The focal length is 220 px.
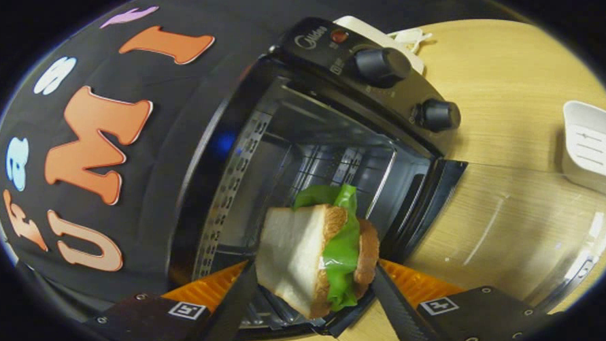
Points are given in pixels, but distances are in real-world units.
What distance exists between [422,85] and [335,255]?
153 mm

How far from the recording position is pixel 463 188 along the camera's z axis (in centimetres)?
16.0

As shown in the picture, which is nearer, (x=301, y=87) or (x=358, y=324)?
(x=301, y=87)

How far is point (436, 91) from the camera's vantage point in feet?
0.495

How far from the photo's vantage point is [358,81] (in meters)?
0.118

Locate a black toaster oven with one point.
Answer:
[305, 158]

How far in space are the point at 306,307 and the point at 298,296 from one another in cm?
1.2

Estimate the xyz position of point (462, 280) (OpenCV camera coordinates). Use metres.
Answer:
(0.128, 0.098, 0.123)

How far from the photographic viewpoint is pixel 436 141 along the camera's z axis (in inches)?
6.06

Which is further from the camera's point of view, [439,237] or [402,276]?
[439,237]

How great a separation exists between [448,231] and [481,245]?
0.036 metres

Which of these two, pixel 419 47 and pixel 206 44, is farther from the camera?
pixel 206 44

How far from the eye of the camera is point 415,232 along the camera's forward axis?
0.557 ft

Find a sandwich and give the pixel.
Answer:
(319,258)

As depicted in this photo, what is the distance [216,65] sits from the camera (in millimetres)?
503

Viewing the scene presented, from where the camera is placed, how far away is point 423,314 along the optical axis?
0.063 metres

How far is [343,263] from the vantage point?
0.385ft

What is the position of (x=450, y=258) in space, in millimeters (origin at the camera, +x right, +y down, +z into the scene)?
(124, 82, 143)

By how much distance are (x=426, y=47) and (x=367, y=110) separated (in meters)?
0.267
